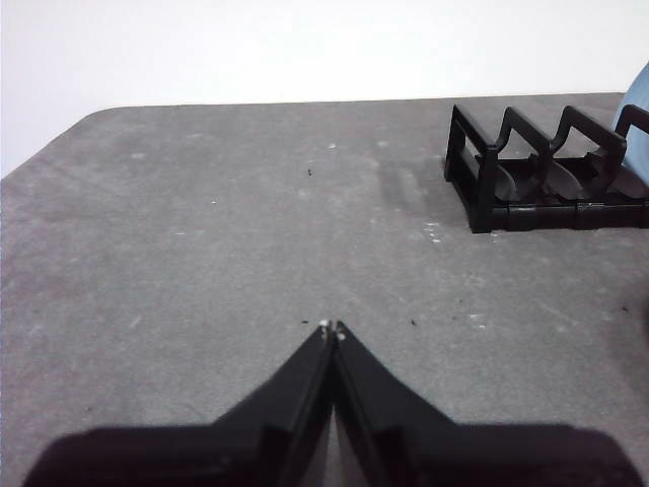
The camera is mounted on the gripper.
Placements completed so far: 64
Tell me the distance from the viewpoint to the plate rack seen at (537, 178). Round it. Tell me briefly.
The camera is 44 cm from the plate rack seen at (537, 178).
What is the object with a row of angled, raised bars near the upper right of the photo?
It appears to be a rack, such as one used for holding dishes.
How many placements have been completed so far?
A total of 64 placements have been completed so far.
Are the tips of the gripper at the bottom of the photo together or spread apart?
Together or nearly so
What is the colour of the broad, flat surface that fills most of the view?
The surface is grey.
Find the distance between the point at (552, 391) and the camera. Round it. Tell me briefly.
I'd say 26 cm.
